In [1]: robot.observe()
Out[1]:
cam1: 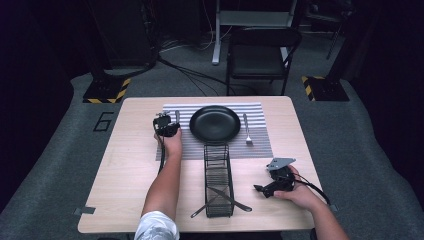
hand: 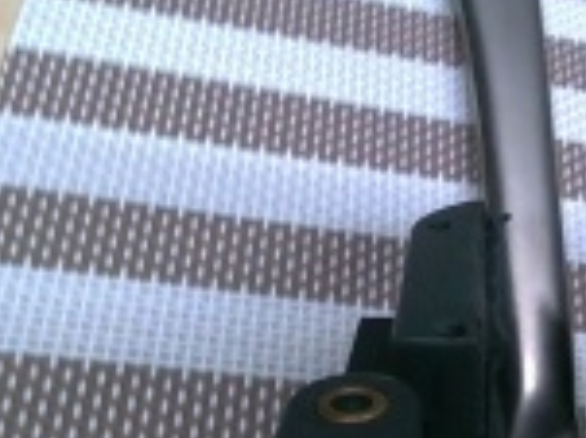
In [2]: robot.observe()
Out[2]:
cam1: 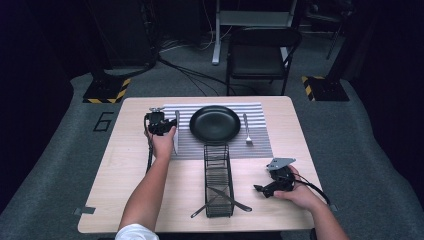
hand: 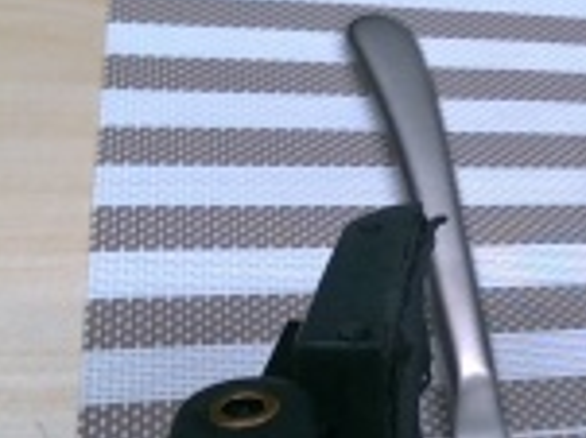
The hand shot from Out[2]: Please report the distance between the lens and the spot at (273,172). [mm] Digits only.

199

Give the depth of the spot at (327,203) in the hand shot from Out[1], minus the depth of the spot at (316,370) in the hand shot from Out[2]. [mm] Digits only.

46

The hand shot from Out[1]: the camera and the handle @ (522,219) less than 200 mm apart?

Yes

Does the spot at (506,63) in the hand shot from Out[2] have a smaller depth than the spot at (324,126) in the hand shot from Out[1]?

No

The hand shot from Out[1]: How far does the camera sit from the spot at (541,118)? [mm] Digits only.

124

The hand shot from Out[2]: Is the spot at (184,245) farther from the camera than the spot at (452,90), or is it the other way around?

spot at (452,90)

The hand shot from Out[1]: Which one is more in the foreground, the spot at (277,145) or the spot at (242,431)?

spot at (242,431)

